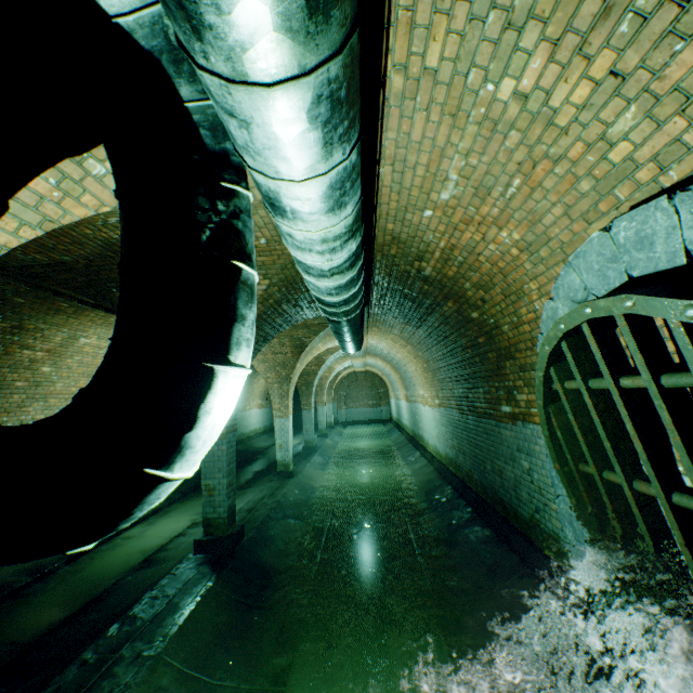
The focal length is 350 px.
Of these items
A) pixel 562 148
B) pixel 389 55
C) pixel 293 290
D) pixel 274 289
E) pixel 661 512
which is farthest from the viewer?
pixel 293 290

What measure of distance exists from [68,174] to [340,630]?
532cm

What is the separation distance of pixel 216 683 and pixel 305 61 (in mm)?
4893

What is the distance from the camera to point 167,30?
4.14 ft

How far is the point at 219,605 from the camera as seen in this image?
4395 millimetres

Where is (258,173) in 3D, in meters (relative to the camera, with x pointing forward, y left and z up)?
(1.60, 0.41, 0.80)

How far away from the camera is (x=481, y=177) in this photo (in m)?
2.78

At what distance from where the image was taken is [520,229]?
302cm

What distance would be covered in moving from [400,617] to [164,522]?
6955 mm

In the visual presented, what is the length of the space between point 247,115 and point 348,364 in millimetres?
20633

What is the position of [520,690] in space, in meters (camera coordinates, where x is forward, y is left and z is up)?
(3.10, -1.56, -3.08)

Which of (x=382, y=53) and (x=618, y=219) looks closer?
(x=382, y=53)

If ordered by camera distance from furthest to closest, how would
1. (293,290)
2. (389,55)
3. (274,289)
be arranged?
(293,290)
(274,289)
(389,55)

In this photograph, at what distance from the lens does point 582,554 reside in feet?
10.3

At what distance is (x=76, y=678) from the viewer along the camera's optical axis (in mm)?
3195

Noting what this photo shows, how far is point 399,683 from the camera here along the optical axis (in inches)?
136

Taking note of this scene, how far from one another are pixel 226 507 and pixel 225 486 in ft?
1.09

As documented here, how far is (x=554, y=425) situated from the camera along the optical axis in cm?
303

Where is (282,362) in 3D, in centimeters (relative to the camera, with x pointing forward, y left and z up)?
(1065, 198, -48)

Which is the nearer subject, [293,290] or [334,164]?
[334,164]

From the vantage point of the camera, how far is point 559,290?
282cm

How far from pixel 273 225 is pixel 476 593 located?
209 inches

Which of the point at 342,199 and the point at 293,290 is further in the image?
the point at 293,290
